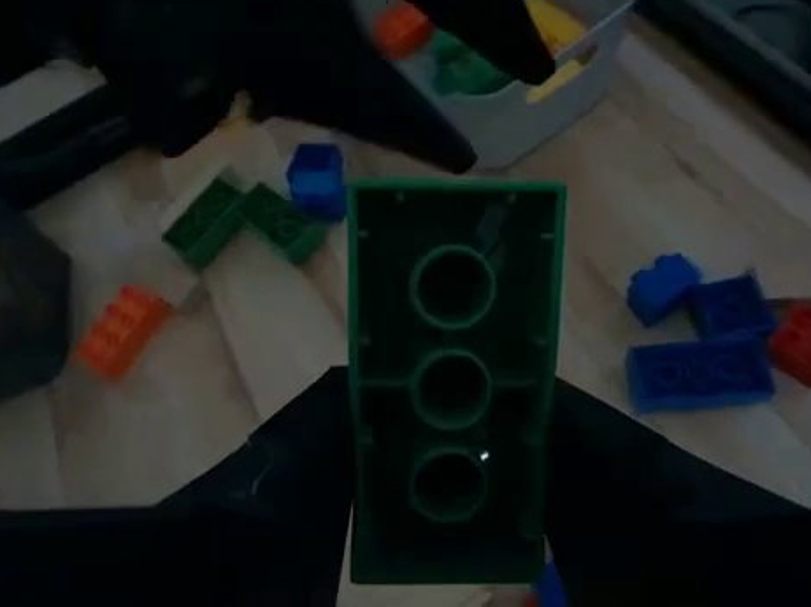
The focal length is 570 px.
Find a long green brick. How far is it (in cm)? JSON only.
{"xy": [453, 246], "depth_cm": 8.5}
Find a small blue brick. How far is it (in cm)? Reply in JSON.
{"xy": [660, 283], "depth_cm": 30.9}
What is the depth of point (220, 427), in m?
0.367
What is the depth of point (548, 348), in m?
0.089
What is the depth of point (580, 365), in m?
0.331
